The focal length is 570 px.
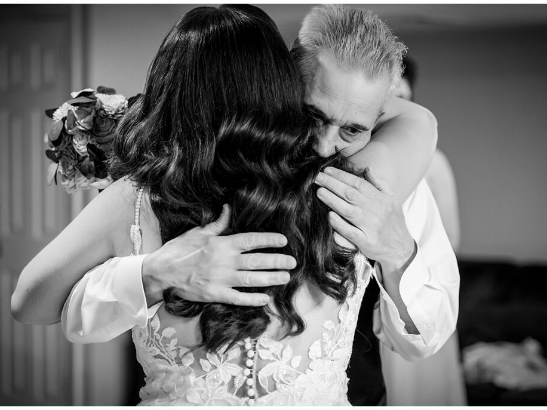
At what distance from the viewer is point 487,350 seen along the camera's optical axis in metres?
3.75

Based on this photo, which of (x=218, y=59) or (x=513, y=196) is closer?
(x=218, y=59)

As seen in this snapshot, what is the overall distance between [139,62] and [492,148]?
10.4 ft

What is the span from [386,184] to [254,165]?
1.02 ft

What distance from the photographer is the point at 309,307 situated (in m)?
1.15

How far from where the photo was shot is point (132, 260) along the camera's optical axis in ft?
3.46

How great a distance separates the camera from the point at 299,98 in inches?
40.9

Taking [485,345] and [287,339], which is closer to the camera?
[287,339]

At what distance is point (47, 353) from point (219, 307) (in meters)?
2.87

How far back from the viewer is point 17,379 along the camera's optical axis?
11.8 ft

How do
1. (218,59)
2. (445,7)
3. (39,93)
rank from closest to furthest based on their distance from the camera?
(218,59), (39,93), (445,7)

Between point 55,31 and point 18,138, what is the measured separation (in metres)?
0.68

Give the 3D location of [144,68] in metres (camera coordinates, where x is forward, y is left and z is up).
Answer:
(3.04, 0.69, 0.73)

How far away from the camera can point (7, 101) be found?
11.3 ft

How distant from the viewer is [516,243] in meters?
4.81

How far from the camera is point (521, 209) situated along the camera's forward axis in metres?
4.79

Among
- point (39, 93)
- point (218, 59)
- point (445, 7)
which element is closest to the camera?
point (218, 59)

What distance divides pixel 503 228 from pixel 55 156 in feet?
13.9

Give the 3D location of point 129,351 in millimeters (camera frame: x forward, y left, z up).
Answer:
(3755, 948, -969)

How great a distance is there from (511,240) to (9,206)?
3.88m

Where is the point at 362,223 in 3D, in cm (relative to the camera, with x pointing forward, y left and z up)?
(110, -17, -4)

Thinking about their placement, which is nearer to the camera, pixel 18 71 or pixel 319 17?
pixel 319 17

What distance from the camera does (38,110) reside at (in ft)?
11.0
